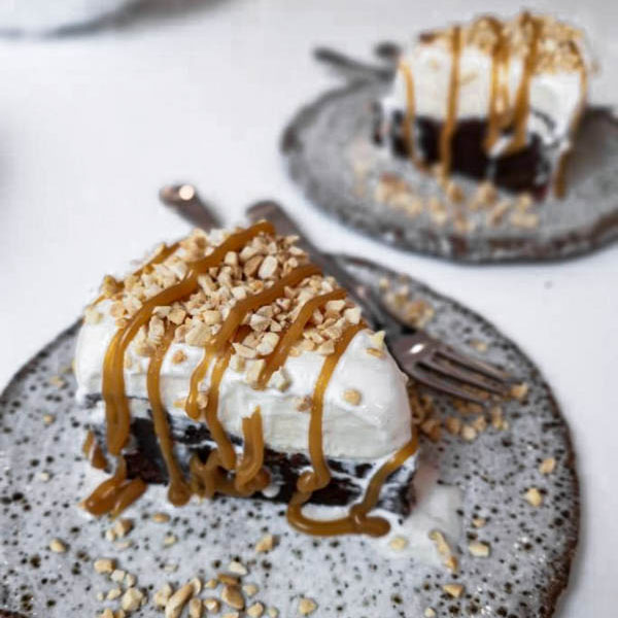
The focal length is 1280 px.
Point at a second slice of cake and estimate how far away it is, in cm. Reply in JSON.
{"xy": [490, 101], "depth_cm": 51.7}
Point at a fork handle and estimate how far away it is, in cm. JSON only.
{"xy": [328, 266], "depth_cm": 46.3}
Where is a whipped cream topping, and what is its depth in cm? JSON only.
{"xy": [273, 403], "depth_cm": 36.8}
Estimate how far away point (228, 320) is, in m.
0.371
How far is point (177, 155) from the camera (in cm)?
56.4
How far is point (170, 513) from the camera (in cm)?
39.2
